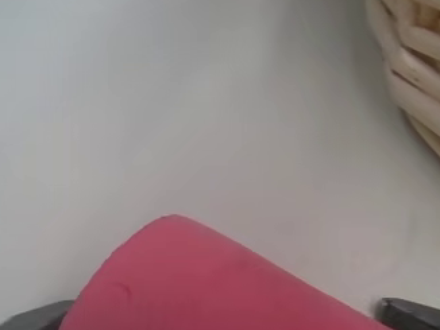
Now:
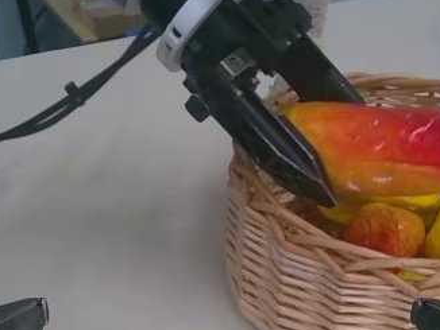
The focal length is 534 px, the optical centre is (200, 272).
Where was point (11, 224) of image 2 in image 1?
out of view
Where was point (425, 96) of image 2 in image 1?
out of view
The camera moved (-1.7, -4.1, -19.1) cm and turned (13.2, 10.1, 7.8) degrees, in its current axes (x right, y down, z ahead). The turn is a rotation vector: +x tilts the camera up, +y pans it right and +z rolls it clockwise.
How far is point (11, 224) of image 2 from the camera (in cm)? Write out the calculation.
Match in image 1: out of view, so can't triangulate
Estimated depth ≈ 43.1 cm
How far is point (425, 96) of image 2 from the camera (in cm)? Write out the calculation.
Match in image 1: out of view, so can't triangulate
Estimated depth ≈ 35.8 cm
